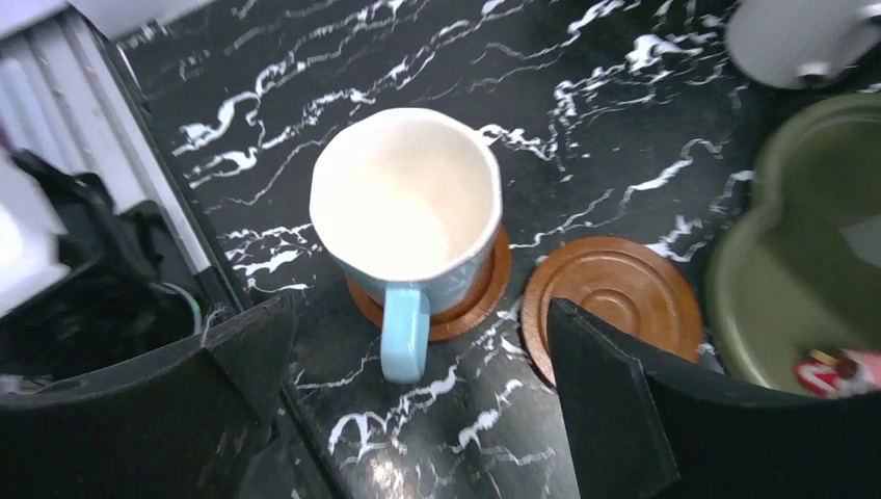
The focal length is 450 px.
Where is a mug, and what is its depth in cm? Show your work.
Location: (405, 198)
Endpoints: (344, 271), (500, 197)
Size in pixels = √((500 − 344)² + (271 − 197)²) = 173 px
True size ≈ 7.2 cm
Distance = focal length × true size ÷ size in pixels = 450 × 7.2 ÷ 173 = 18.7 cm
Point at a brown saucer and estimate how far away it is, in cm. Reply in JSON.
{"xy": [604, 272], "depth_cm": 29.1}
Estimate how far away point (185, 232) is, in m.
0.325
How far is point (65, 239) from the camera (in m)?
0.167
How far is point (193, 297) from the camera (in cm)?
29.9
